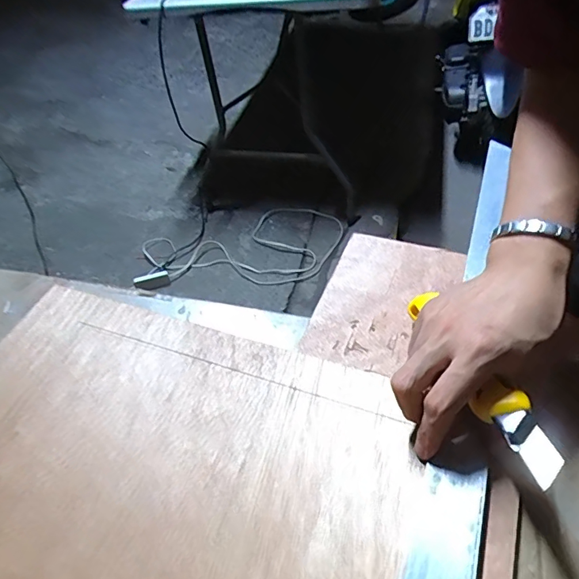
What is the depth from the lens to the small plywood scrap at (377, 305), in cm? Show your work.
Opposite edges: (412, 243), (352, 367)
Real span parallel to the image plane: about 12.4 cm
Span in the image = sqrt((412 - 352)^2 + (367 - 243)^2) = 138 px
Focal length: about 460 px
Depth = focal length * real span / span in the image = 460 * 12.4 / 138 = 41.3 cm
